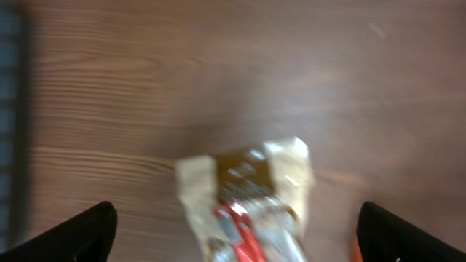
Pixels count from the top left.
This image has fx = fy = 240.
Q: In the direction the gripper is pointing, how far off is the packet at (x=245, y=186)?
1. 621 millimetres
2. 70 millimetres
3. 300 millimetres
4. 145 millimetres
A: 4. 145 millimetres
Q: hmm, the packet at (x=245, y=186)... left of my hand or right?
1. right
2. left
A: 1. right
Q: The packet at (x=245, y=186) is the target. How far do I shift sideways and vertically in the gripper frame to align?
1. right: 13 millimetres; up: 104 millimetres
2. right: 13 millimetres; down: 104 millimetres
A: 2. right: 13 millimetres; down: 104 millimetres
